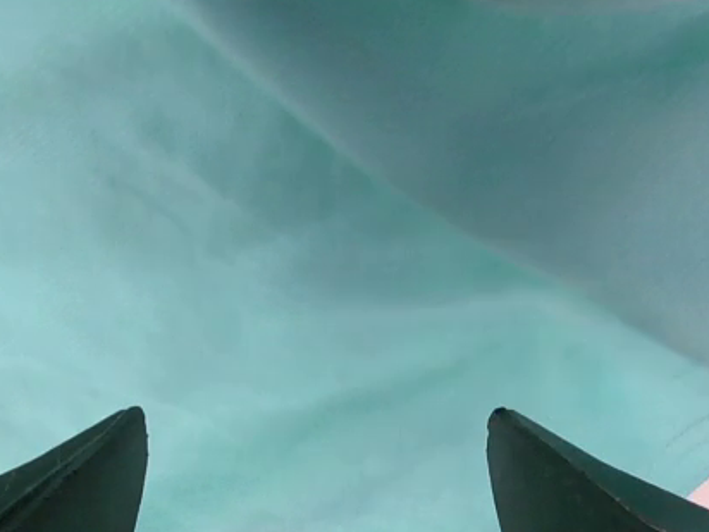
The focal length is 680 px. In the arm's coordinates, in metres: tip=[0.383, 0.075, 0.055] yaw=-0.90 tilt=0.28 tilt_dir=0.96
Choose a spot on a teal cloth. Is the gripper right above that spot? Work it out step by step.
Teal cloth: pixel (317, 202)
Going straight down, the gripper lands at: (330, 313)
Error right in the picture ≈ -0.003 m
Error up in the picture ≈ 0.033 m
Picture right, in the arm's axes = (cos(yaw), sin(yaw)) = (cos(-0.90), sin(-0.90)) = (0.622, -0.783)
Picture up, in the arm's axes = (-sin(yaw), cos(yaw)) = (0.783, 0.622)
Move = error right × picture right + error up × picture up = -0.003 × (0.622, -0.783) + 0.033 × (0.783, 0.622) = (0.024, 0.023) m
New position = tip + move = (0.383, 0.075) + (0.024, 0.023) = (0.407, 0.098) m
Distance to move = √(0.024² + 0.023²) = 0.033 m
Lined up (within 0.02 m)? 0.033 ≥ 0.02, so no
